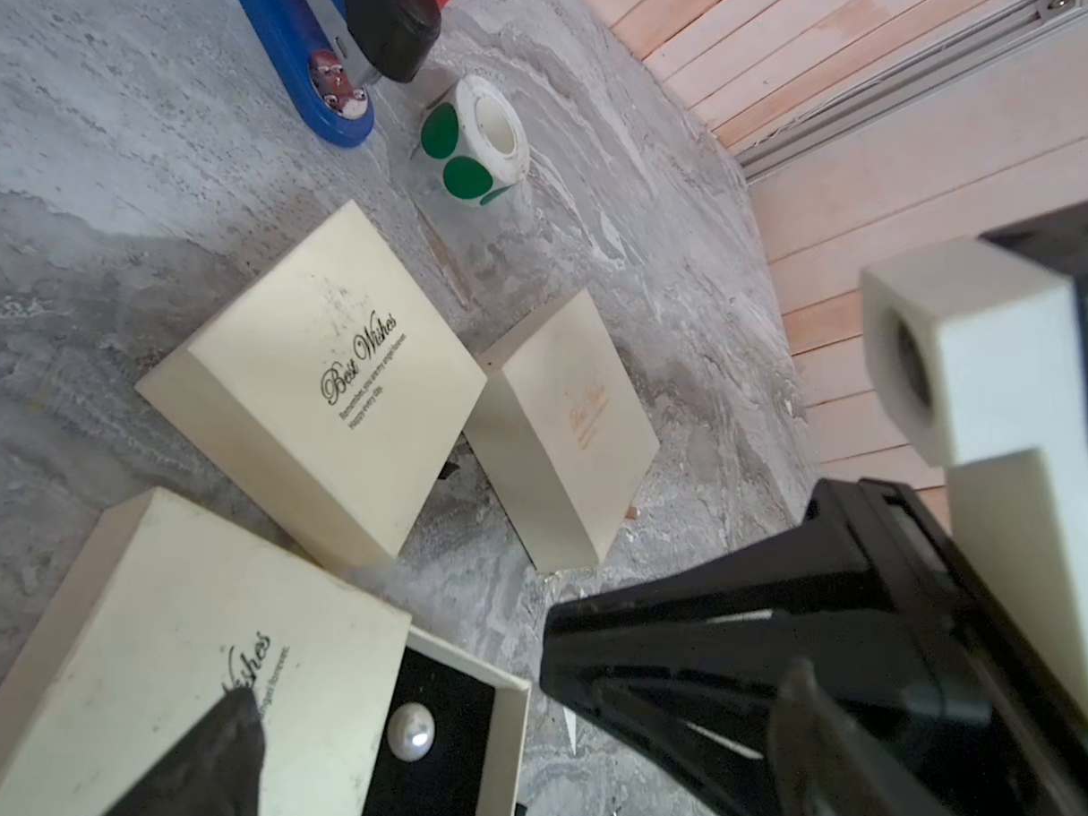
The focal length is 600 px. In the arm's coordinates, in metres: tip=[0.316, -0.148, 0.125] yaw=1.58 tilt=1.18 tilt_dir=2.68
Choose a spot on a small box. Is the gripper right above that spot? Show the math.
Small box: pixel (561, 433)
Spot straight below the gripper: (208, 707)
Error right in the picture: about 0.108 m
Error up in the picture: about 0.095 m
Picture right, in the arm's axes = (cos(yaw), sin(yaw)) = (cos(1.58), sin(1.58)) = (-0.009, 1.000)
Picture up, in the arm's axes = (-sin(yaw), cos(yaw)) = (-1.000, -0.009)
Move = error right * picture right + error up * picture up = 0.108 * (-0.009, 1.000) + 0.095 * (-1.000, -0.009) = (-0.096, 0.107) m
Goal = tip + move = (0.316, -0.148) + (-0.096, 0.107) = (0.220, -0.041) m
Length of the move = sqrt((-0.096)^2 + 0.107^2) = 0.144 m
Lined up (within 0.02 m)? 0.144 >= 0.02, so no
